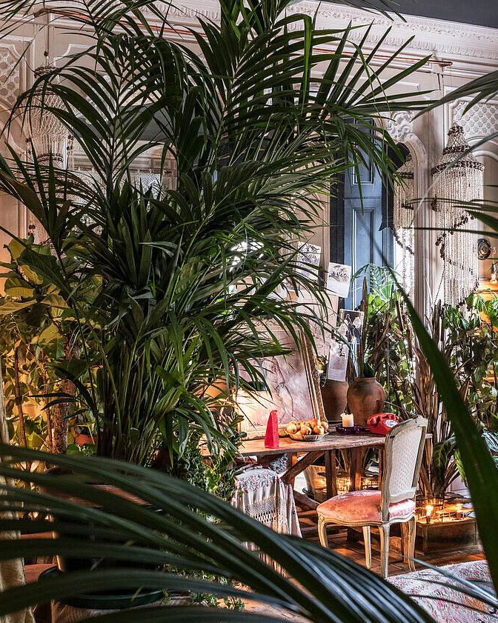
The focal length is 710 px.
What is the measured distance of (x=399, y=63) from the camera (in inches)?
271

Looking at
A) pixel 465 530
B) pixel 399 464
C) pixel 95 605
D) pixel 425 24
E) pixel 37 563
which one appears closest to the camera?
pixel 95 605

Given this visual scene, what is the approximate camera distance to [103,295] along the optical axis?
1974mm

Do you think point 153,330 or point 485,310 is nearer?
point 153,330

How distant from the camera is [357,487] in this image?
16.5 feet

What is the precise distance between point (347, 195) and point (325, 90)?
5.16 m

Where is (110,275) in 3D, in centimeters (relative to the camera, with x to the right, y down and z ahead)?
(-40, -10, 203)

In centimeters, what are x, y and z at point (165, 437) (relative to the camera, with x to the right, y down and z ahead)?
(-24, 36, 207)

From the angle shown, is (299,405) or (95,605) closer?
(95,605)

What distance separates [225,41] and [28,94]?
617 millimetres

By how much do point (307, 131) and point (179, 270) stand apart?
0.56m

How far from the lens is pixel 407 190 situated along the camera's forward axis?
714 centimetres

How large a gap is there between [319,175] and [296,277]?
335mm

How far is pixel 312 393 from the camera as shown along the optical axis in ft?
15.7

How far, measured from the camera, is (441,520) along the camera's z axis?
495 cm

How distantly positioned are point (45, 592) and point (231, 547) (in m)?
0.17

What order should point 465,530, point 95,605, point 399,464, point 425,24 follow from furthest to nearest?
point 425,24, point 465,530, point 399,464, point 95,605

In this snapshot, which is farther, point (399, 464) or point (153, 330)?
point (399, 464)

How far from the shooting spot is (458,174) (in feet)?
21.8

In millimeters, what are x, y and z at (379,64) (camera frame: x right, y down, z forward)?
(1256, -2382, 6802)

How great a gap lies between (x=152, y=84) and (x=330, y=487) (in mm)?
3638

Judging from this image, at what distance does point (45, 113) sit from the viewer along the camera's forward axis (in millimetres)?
5390

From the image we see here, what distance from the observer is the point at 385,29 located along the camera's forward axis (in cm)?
695
